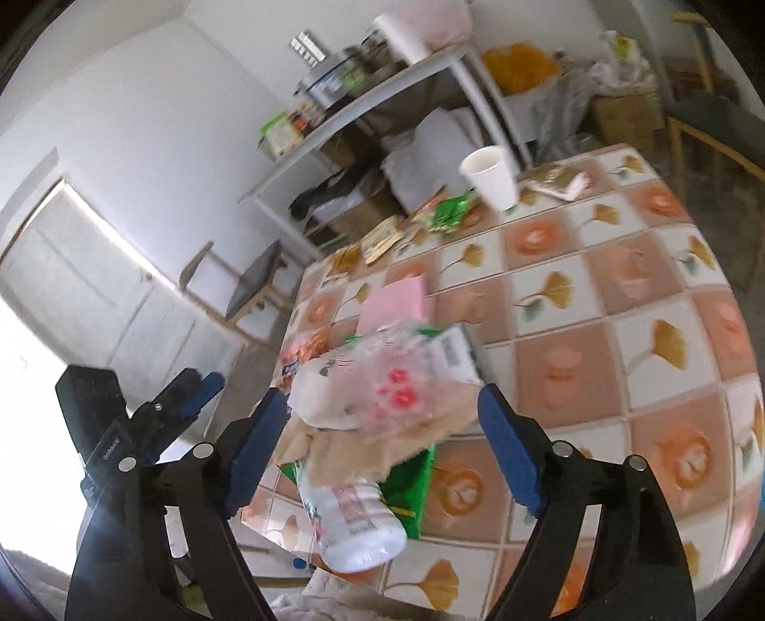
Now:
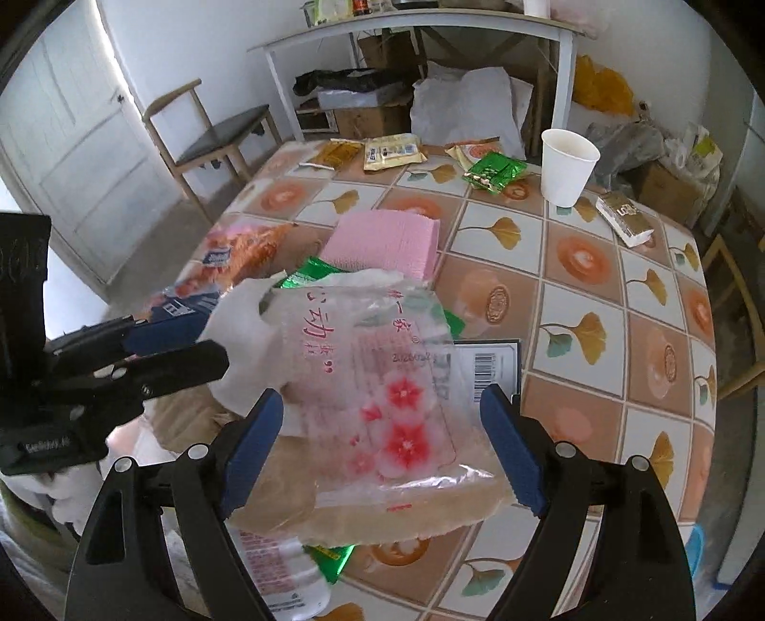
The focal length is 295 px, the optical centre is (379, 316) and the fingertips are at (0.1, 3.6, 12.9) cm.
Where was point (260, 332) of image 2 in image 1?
[322, 383]
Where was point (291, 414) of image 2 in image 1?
[347, 418]
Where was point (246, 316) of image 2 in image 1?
[310, 377]
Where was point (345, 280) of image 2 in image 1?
[365, 337]
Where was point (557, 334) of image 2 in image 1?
[529, 303]
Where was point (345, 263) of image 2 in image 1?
[371, 332]
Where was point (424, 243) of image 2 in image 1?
[416, 295]
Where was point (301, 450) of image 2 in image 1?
[356, 434]
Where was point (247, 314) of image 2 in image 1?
[310, 376]
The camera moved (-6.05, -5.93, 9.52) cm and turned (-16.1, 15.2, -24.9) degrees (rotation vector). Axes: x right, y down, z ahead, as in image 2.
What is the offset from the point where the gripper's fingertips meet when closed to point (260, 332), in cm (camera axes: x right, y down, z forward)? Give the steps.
Match in image 1: (322, 383)
Lens distortion: small
Corrected for the turn = (322, 383) rotated by (16.1, -15.2, 24.9) degrees = (230, 253)
Shift in y = 253 − 332 = -79 px
Pixels from centre = 253 − 316 = -63 px
Depth = (focal length × move down − pixels from centre × move ahead) / shift = (295 × (-5.93) − (-63) × 9.52) / (-79) = (-1749.35 − (-599.76)) / (-79) = -1149.59 / (-79) = 14.6 cm
Right of the camera ≈ -6.2 cm
Down from the camera ≈ 0.8 cm
From the fingertips = (right, down, depth) − fingertips = (-6.2, 0.8, 14.6) − (0.1, 3.6, 12.9) = (-6.3, -2.8, 1.7) cm
If I closed now, would that point be between the fingertips? no
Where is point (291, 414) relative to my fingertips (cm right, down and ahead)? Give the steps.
Match in image 1: (347, 418)
Lens distortion: small
Corrected for the turn = (347, 418) rotated by (16.1, -15.2, 24.9) degrees = (245, 297)
Shift in y = 297 − 414 = -117 px
Pixels from centre = 297 − 316 = -19 px
Depth = (focal length × move down − pixels from centre × move ahead) / shift = (295 × (-5.93) − (-19) × 9.52) / (-117) = (-1749.35 − (-180.88)) / (-117) = -1568.47 / (-117) = 13.4 cm
Right of the camera ≈ -4.3 cm
Down from the camera ≈ 4.8 cm
From the fingertips = (right, down, depth) − fingertips = (-4.3, 4.8, 13.4) − (0.1, 3.6, 12.9) = (-4.4, 1.2, 0.5) cm
If I closed now, would that point be between the fingertips? maybe
